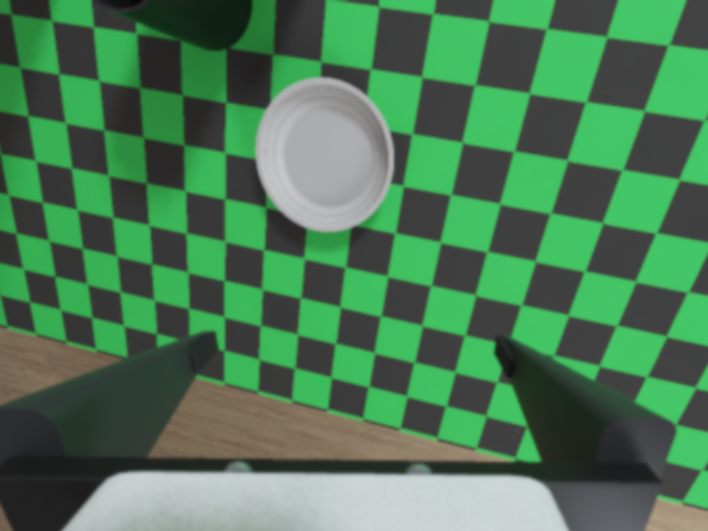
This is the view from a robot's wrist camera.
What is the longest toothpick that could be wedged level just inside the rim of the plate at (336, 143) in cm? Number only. 12.9
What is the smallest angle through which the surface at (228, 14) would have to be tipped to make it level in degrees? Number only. 88
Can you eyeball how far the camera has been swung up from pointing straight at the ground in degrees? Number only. 21
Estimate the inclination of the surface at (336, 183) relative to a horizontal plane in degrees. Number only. 0
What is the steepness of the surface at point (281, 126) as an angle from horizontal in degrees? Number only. 30
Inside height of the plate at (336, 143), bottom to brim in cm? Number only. 1.4
